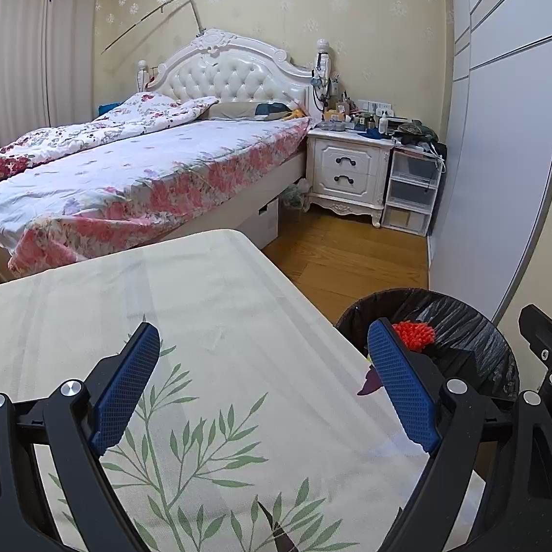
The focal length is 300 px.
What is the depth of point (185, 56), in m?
2.217
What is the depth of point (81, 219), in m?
0.559
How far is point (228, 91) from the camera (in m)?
2.196
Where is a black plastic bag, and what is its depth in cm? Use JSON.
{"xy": [468, 349], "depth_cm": 34.8}
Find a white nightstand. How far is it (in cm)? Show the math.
Pixel: (346, 165)
Endpoints: (306, 170), (386, 183)
Size in pixels = sqrt((386 - 306)**2 + (183 - 170)**2) = 81 px
Real size ~ 51.4 cm
Depth = focal length * real size / size in pixels = 300 * 51.4 / 81 = 190.4 cm
